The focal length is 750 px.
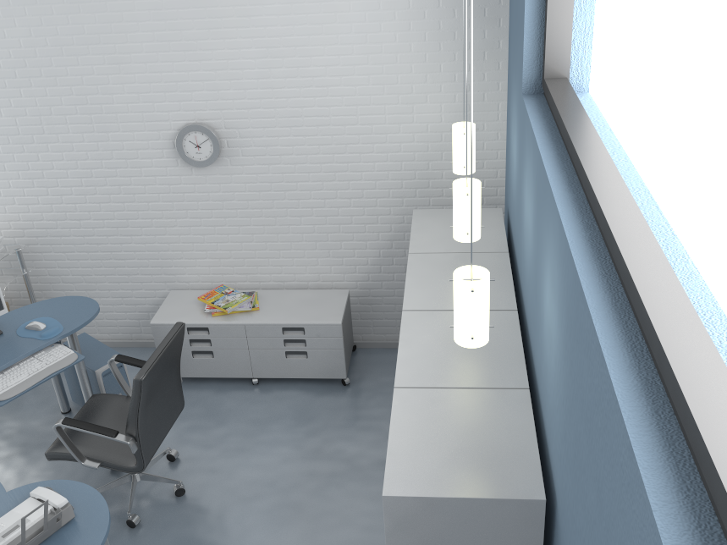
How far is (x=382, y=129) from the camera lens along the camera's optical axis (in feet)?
14.8

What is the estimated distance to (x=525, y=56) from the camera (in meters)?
3.32

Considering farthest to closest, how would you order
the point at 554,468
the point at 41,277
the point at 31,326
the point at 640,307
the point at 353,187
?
the point at 41,277 → the point at 353,187 → the point at 31,326 → the point at 554,468 → the point at 640,307

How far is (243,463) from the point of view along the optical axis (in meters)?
4.30

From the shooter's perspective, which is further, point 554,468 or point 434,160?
point 434,160

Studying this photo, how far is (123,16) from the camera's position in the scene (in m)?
4.34

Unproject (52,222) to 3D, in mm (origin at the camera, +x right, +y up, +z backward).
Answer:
(-2089, 333, -5052)

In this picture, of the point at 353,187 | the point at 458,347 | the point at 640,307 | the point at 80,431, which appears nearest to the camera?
the point at 640,307

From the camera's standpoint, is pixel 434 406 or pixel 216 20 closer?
pixel 434 406

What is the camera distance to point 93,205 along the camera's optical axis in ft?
16.3

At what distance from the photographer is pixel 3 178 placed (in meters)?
4.93

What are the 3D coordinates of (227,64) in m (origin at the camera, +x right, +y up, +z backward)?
(-0.80, 1.23, -4.41)

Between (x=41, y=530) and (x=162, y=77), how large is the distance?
269 centimetres

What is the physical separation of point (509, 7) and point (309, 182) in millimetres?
1581

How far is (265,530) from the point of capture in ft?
12.7

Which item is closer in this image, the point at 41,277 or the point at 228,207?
the point at 228,207

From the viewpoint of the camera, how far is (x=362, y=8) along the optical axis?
4179mm

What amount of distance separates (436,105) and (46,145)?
2.49 metres

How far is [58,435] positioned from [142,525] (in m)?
0.67

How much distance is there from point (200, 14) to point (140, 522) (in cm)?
281

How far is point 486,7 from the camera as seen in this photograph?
4.10 meters

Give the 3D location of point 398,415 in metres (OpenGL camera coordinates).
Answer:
(0.13, -0.53, -2.80)

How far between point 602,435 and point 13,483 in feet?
12.2
